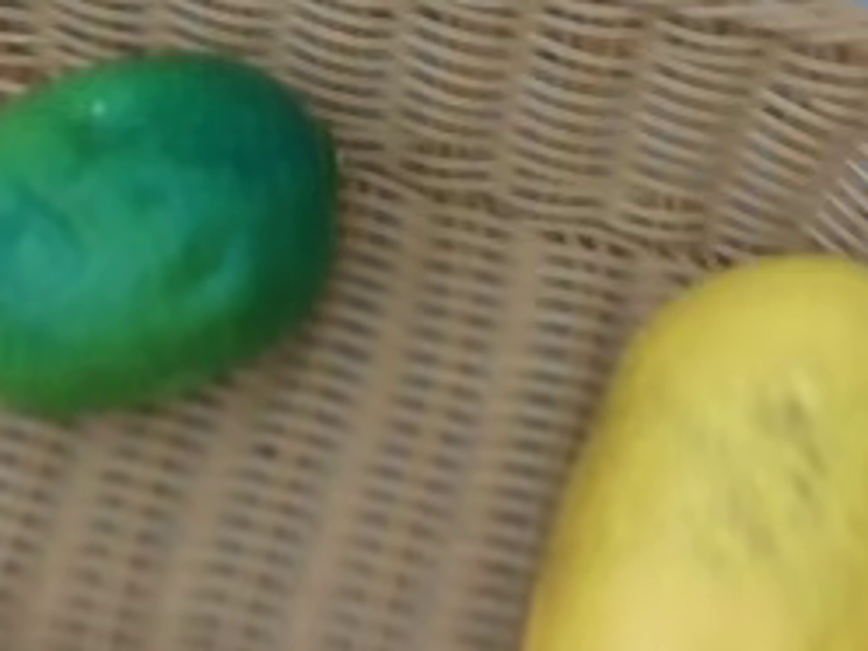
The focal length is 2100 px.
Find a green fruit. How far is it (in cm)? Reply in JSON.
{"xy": [124, 232], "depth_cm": 37.3}
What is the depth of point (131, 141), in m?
0.377
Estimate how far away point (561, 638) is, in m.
0.364
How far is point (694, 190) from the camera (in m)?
0.439
